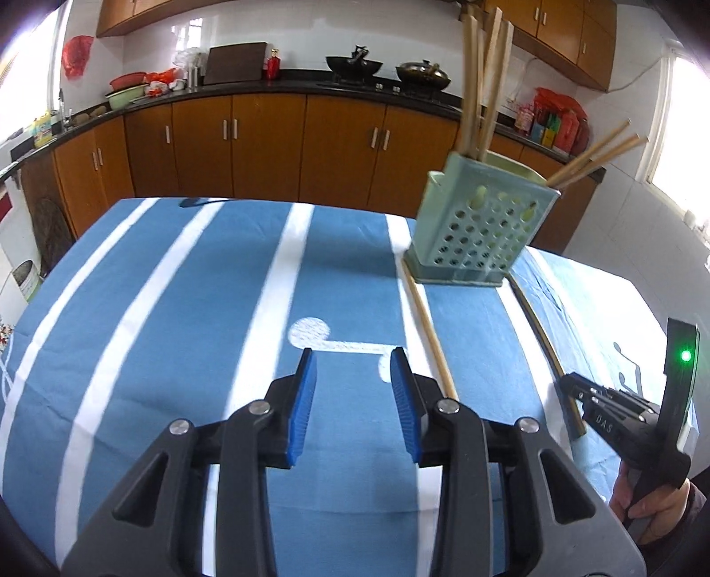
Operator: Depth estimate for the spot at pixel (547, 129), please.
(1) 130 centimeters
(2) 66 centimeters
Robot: (1) 130 centimeters
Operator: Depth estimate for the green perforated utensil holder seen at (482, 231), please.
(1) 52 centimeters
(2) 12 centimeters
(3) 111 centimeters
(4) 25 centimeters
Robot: (4) 25 centimeters
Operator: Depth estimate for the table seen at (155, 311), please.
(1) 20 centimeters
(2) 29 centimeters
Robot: (1) 20 centimeters
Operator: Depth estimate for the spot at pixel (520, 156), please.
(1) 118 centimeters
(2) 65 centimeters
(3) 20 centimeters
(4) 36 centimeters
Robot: (1) 118 centimeters
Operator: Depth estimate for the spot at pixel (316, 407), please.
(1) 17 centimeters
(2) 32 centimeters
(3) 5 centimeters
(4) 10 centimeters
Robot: (1) 17 centimeters
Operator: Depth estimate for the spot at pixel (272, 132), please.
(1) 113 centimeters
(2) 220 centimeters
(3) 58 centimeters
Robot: (1) 113 centimeters
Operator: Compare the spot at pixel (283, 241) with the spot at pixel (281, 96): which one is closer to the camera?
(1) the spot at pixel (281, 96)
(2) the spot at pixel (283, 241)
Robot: (2) the spot at pixel (283, 241)
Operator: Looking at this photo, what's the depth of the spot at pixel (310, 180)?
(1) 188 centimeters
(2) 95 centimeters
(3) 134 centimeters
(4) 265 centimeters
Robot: (3) 134 centimeters
